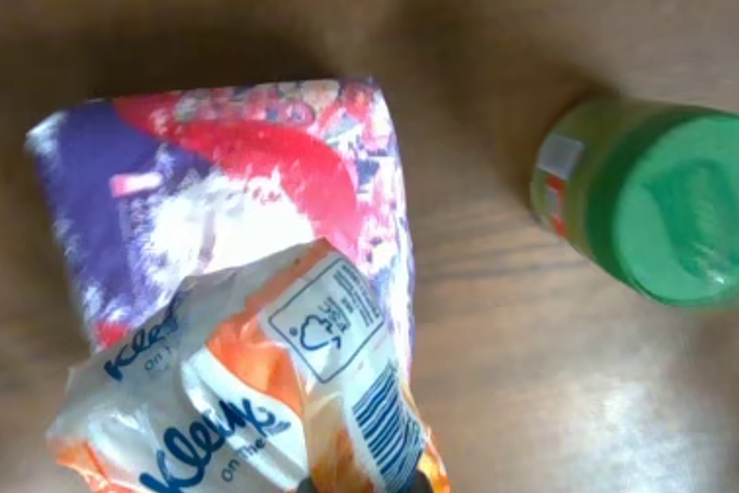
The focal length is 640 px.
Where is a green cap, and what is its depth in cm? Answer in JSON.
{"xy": [693, 202], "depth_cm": 20.9}
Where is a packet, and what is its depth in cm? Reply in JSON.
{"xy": [245, 398], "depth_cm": 8.9}
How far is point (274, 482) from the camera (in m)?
0.096
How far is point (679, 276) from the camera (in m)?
0.218
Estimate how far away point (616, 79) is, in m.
0.277
